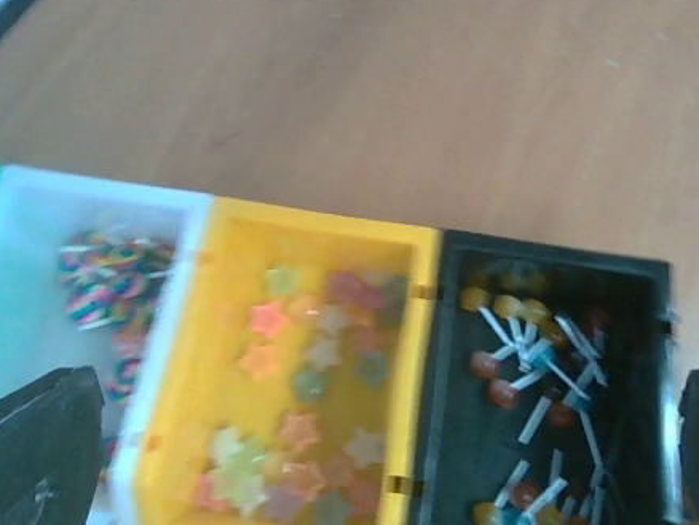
I need to move sideways to line up with the white bin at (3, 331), and the move is 0.21 metres left.
From where the picture was taken, the white bin is about 0.33 metres away.
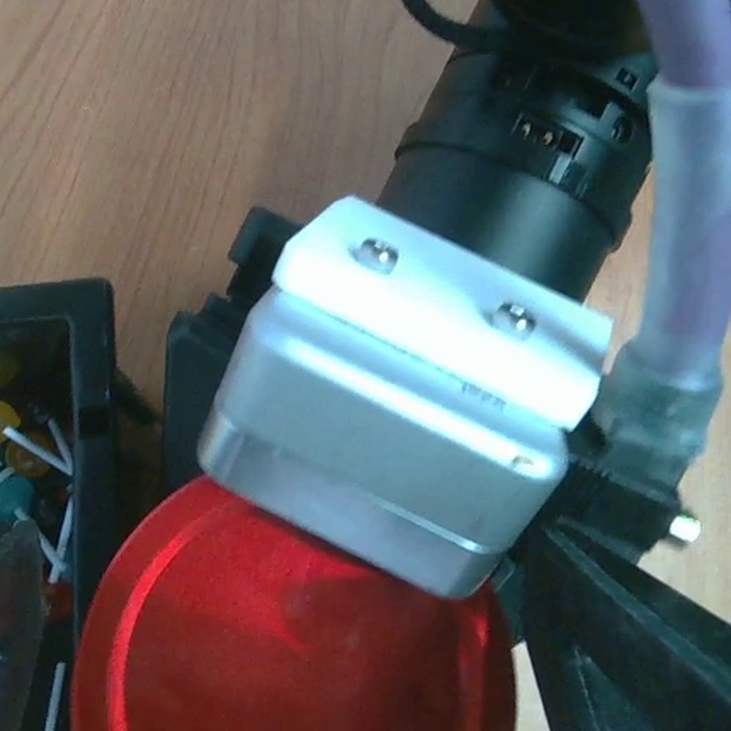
From where the picture was taken, the round red lid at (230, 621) is about 0.10 metres away.
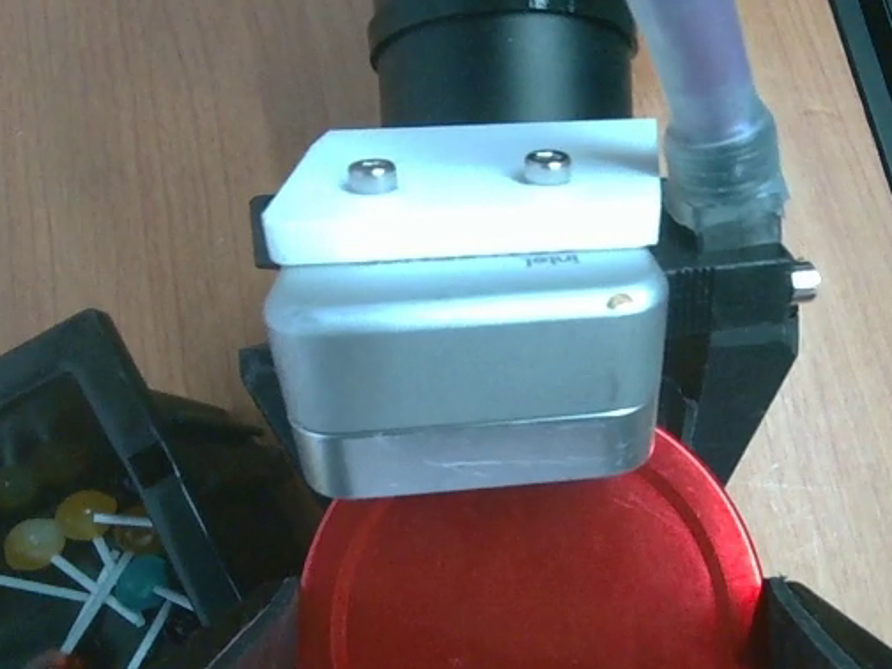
From where the picture was taken, the red lid is about 0.09 metres away.
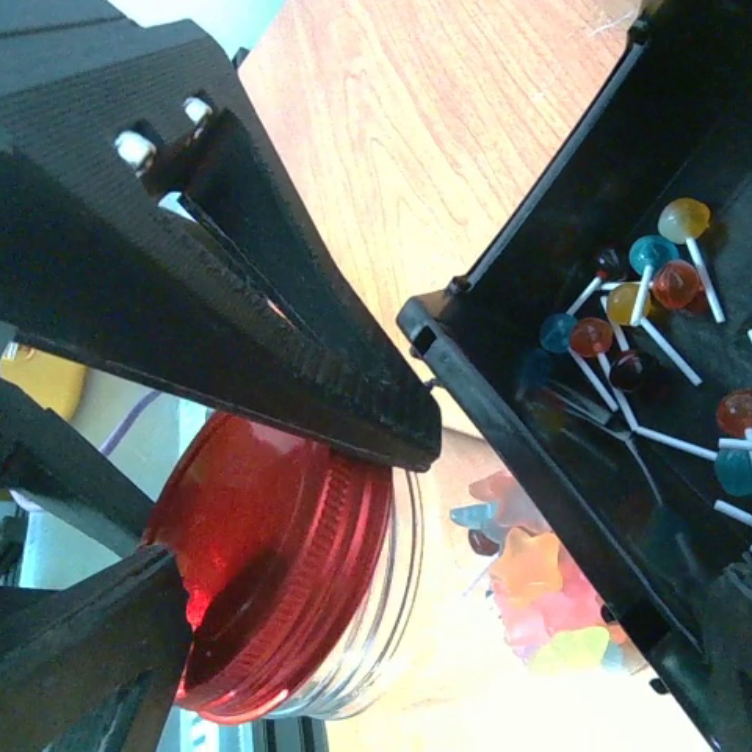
From where the picture was taken, the red lid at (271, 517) is about 0.10 metres away.
